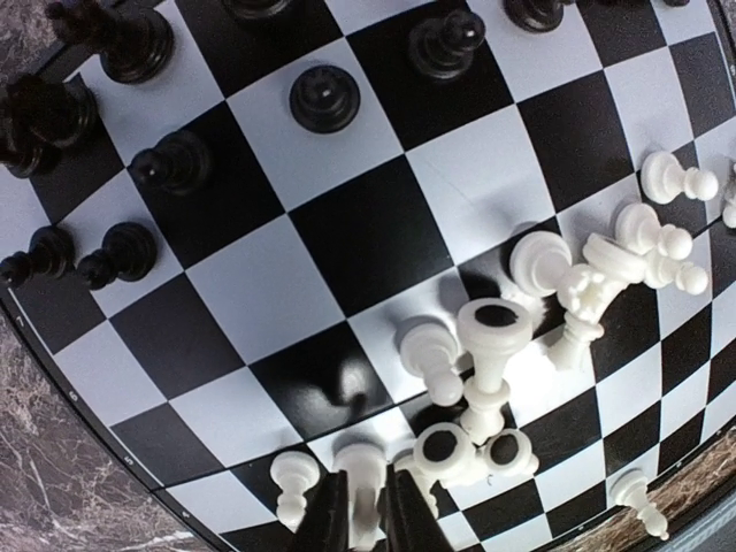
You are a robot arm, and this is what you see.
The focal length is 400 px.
Q1. Is pixel (79, 480) nearer the camera than pixel (568, 304), or is it the reverse? Tell me briefly.
A1. That's pixel (568, 304).

Q2. Is pixel (528, 300) in excess of 21 centimeters from the lens? Return a boolean.
A2. false

Q3. How far off is pixel (200, 313) from pixel (347, 93)? Tell me briefly.
A3. Straight line: 6.7 centimeters.

Q4. Checking: how far is pixel (614, 426) from my camera right now? Tell me briefly.
A4. 12.5 centimeters or so.

Q5. Check whether the distance from the camera to pixel (200, 313) exceeds 20 centimeters. Return a boolean.
A5. false

Q6. Is the camera more than 3 centimeters away from pixel (429, 27)? Return a boolean.
A6. true

